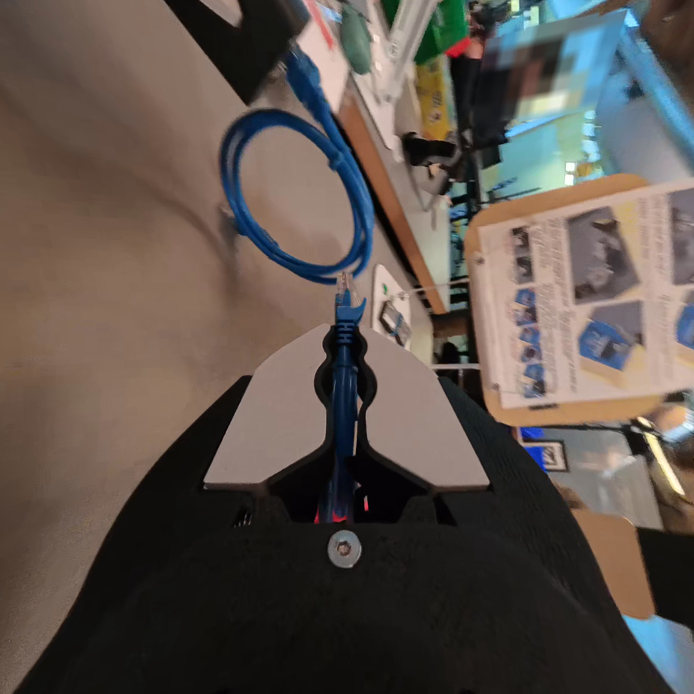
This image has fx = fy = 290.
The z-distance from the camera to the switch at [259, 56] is 14.0 centimetres.
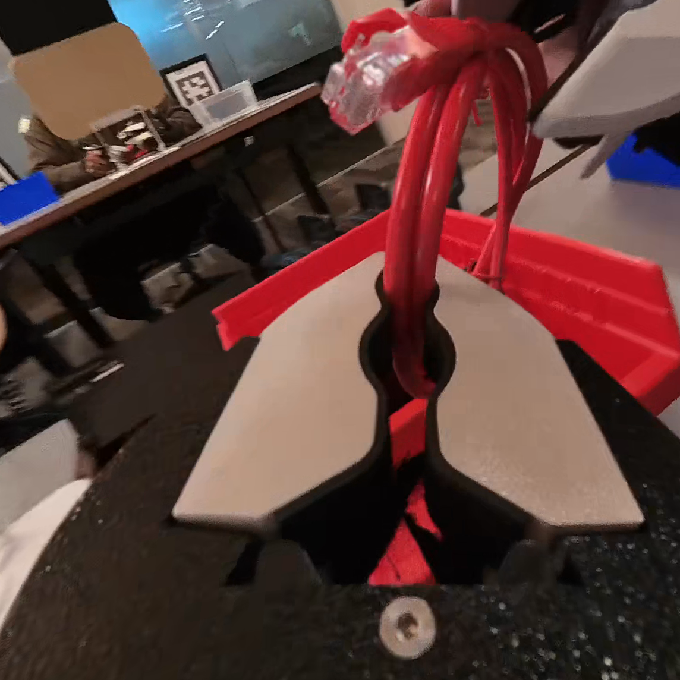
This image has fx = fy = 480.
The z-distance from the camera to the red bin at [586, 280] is 27.8 centimetres.
